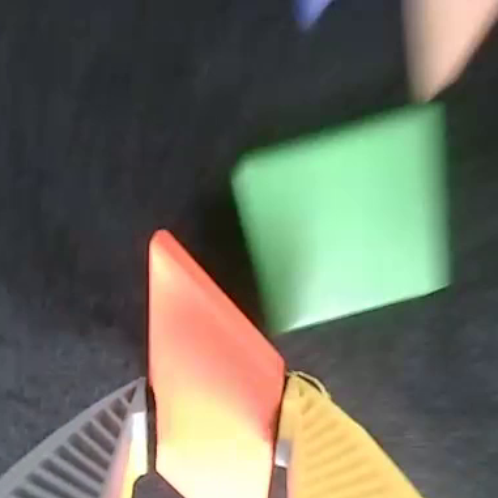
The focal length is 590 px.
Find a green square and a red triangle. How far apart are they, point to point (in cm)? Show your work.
Green square: at (344, 216), depth ≈ 12.2 cm
Red triangle: at (217, 373), depth ≈ 12.2 cm
Offset across the image ≈ 4.1 cm
Depth offset = 12.2 - 12.2 = 0.0 cm
Distance = sqrt(offset across the image^2 + depth offset^2) = sqrt(4.1^2 + 0.0^2) = 4.1 cm
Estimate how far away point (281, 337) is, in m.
0.137
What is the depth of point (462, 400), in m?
0.152
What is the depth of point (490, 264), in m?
0.137
